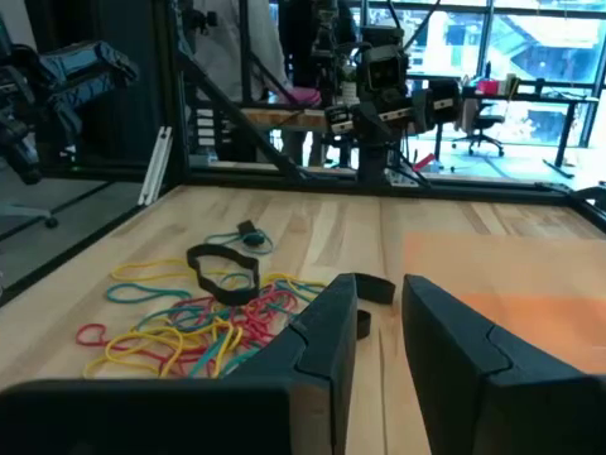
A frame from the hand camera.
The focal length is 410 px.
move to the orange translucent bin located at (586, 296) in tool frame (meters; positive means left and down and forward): [-0.25, 0.17, 0.30]
